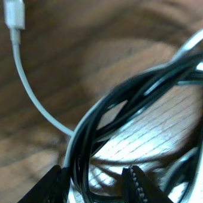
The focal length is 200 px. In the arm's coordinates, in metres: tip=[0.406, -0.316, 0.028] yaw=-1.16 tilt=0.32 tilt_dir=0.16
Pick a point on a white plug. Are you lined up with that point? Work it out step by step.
White plug: at (15, 15)
Where the gripper would land: (92, 163)
Error right in the image ≈ -0.044 m
Error up in the image ≈ 0.082 m
Image right, in the arm's axes = (cos(yaw), sin(yaw)) = (cos(-1.16), sin(-1.16)) = (0.399, -0.917)
Image up, in the arm's axes = (-sin(yaw), cos(yaw)) = (0.917, 0.399)
Move = error right × image right + error up × image up = -0.044 × (0.399, -0.917) + 0.082 × (0.917, 0.399) = (0.058, 0.073) m
Target = tip + move = (0.406, -0.316) + (0.058, 0.073) = (0.464, -0.243) m
Distance to move = √(0.058² + 0.073²) = 0.093 m
Lined up (within 0.02 m)? 0.093 ≥ 0.02, so no
